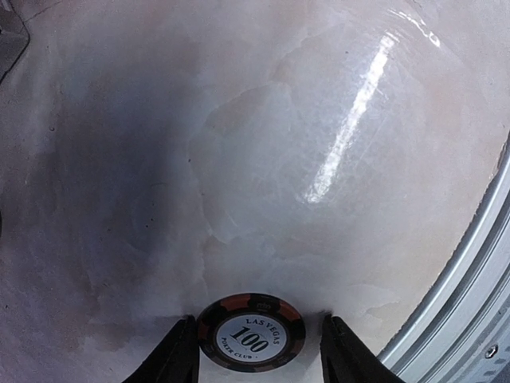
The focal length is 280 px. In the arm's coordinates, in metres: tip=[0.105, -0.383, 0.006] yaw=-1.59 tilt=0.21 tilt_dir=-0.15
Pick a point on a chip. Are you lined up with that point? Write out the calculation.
Chip: at (250, 333)
Spot straight below the gripper: (259, 331)
Error right in the picture ≈ -0.003 m
Error up in the picture ≈ 0.001 m
Picture right, in the arm's axes = (cos(yaw), sin(yaw)) = (cos(-1.59), sin(-1.59)) = (-0.019, -1.000)
Picture up, in the arm's axes = (-sin(yaw), cos(yaw)) = (1.000, -0.019)
Move = error right * picture right + error up * picture up = -0.003 * (-0.019, -1.000) + 0.001 * (1.000, -0.019) = (0.001, 0.003) m
New position = tip + move = (0.105, -0.383) + (0.001, 0.003) = (0.106, -0.380) m
Distance to move = sqrt(0.001^2 + 0.003^2) = 0.003 m
Lined up (within 0.02 m)? 0.003 < 0.02, so yes
